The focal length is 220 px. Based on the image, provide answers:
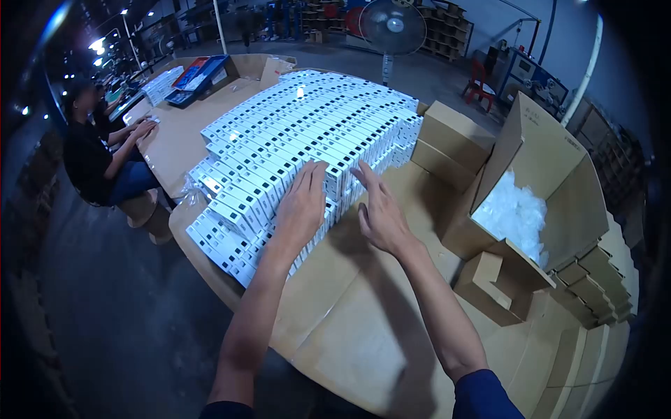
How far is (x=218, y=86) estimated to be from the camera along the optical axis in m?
1.102

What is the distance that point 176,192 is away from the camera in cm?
62.6

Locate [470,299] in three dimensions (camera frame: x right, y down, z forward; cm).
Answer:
(35.2, 22.4, 42.1)

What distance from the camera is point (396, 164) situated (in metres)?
0.648

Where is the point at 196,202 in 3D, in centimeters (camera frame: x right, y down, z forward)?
(-43.4, -2.5, 60.4)

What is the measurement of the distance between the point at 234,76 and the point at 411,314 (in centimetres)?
157.4

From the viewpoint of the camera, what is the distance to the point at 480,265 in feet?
1.234

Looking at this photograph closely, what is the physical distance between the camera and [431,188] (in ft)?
2.017

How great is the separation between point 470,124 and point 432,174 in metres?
0.218

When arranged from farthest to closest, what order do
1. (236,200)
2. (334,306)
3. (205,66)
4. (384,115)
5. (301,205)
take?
1. (205,66)
2. (384,115)
3. (334,306)
4. (236,200)
5. (301,205)

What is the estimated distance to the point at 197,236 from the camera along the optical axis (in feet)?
1.448

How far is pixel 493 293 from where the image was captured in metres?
0.353

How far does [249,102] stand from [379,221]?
0.550m

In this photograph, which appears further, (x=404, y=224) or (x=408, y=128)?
(x=408, y=128)

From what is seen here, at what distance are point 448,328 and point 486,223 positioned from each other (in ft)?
1.014

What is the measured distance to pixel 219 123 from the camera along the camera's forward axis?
1.758ft

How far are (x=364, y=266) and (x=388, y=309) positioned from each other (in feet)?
0.390

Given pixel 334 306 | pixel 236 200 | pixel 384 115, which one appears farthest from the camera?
pixel 384 115

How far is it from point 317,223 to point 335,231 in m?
0.197

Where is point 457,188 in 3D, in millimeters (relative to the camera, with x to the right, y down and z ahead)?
(417, -69, 618)

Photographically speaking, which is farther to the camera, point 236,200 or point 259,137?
point 259,137

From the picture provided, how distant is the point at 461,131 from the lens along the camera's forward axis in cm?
48.0

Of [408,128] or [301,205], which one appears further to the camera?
[408,128]
